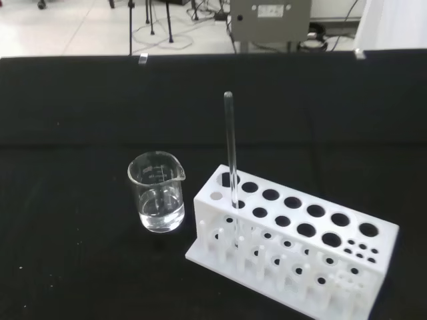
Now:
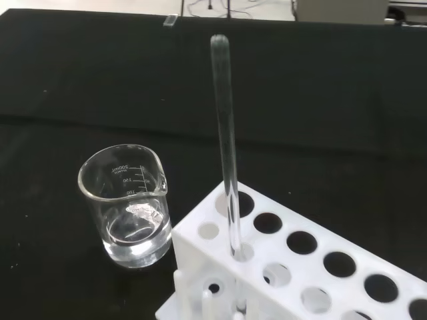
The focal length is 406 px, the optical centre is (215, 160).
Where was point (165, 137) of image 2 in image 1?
[162, 148]
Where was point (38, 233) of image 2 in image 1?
[89, 221]
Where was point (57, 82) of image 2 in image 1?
[66, 115]
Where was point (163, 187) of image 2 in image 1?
[182, 174]
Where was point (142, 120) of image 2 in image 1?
[141, 137]
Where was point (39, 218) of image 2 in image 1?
[86, 212]
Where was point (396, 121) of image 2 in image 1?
[319, 120]
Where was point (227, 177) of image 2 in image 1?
[230, 158]
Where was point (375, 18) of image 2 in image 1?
[300, 36]
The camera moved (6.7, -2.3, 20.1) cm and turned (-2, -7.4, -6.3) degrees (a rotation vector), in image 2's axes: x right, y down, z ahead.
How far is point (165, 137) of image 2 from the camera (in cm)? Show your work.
In image 1: (162, 148)
Lens distortion: small
Corrected for the turn = (162, 148) rotated by (2, 7.4, 6.3) degrees = (217, 131)
Parallax in x = 217 - 165 = 52 px
Pixels from centre = 217 - 215 = 2 px
Depth = (focal length * move right - pixels from centre * move ahead) / parallax = (406 * 6.7 - 2 * 20.1) / 52 = (2720.2 - 40.2) / 52 = 2680 / 52 = 51.5 cm
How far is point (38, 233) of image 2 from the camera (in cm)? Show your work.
In image 1: (89, 221)
Lens distortion: small
Corrected for the turn = (89, 221) rotated by (2, 7.4, 6.3) degrees = (140, 194)
Parallax in x = 140 - 38 = 102 px
Pixels from centre = 140 - 215 = -75 px
Depth = (focal length * move right - pixels from centre * move ahead) / parallax = (406 * 6.7 - (-75) * 20.1) / 102 = (2720.2 - (-1507.5)) / 102 = 4227.7 / 102 = 41.4 cm
